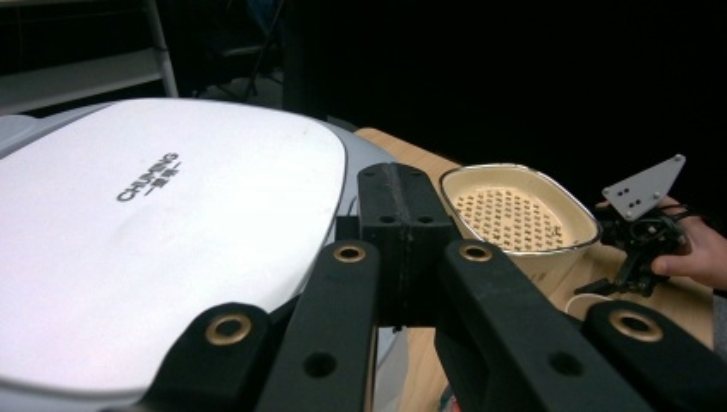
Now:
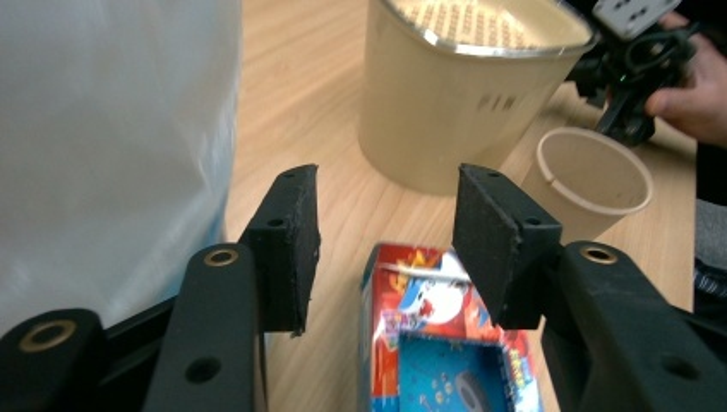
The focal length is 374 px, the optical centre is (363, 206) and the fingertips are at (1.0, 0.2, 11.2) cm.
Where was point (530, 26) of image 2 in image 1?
[554, 210]
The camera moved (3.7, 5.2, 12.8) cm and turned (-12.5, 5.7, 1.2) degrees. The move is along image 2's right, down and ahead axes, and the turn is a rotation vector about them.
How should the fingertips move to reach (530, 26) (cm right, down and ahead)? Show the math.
In image 1: (554, 210)
Lens distortion: small
Corrected for the turn = (554, 210) rotated by (12.5, -5.7, -1.2) degrees = (512, 125)
Parallax in y = 125 - 26 = 99 px
Pixels from centre = 125 - 206 = -81 px
Depth = (focal length * move down - pixels from centre * move ahead) / parallax = (374 * 5.2 - (-81) * 12.8) / 99 = (1944.8 - (-1036.8)) / 99 = 2981.6 / 99 = 30.1 cm
Right of the camera ≈ 13.6 cm
Down from the camera ≈ -14.6 cm
Offset = (right, down, depth) - fingertips = (13.6, -14.6, 30.1) - (1.0, 0.2, 11.2) = (12.6, -14.8, 18.9) cm
Between the fingers? no
